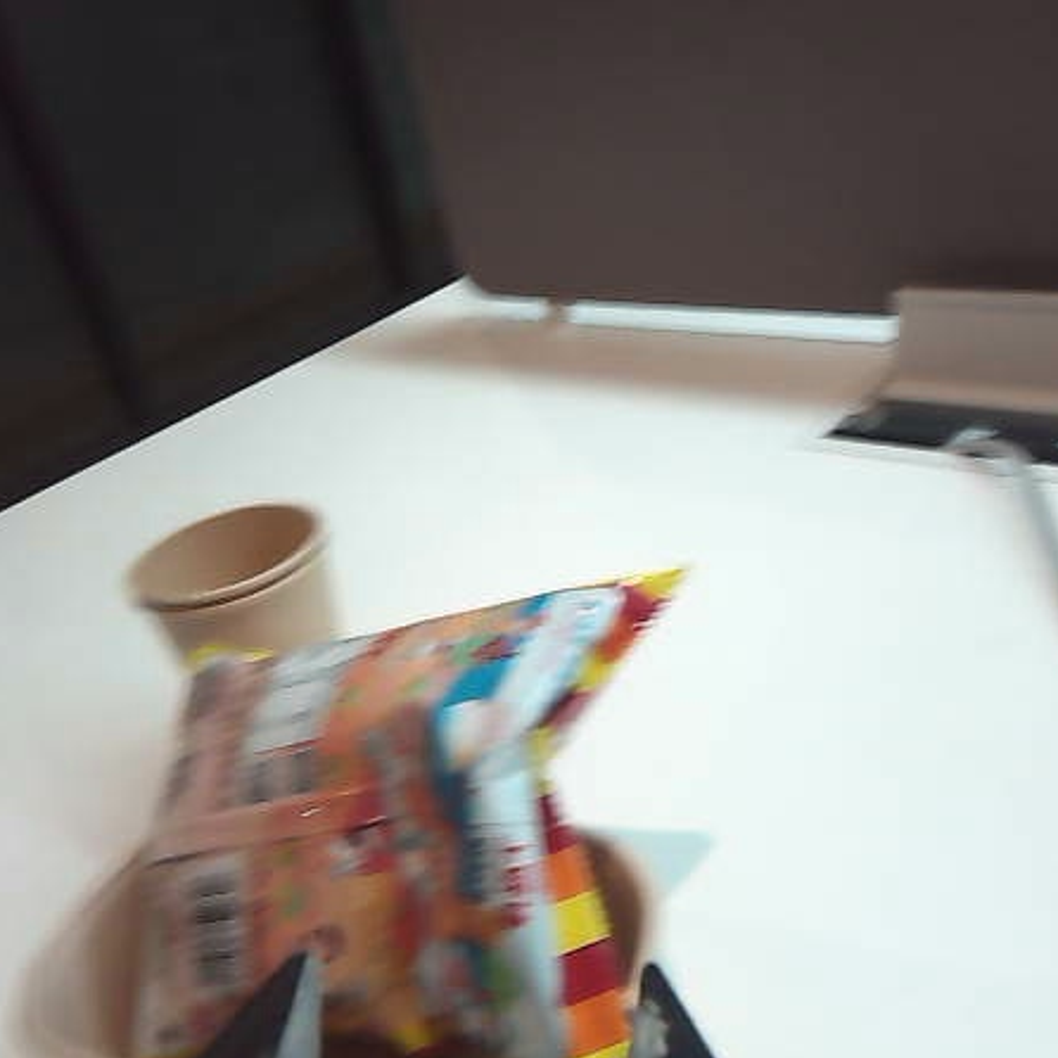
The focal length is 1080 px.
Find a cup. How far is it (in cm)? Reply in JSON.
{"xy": [221, 558], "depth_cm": 45.9}
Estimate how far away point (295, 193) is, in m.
3.409
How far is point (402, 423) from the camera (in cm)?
78.3
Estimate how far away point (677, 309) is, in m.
0.811
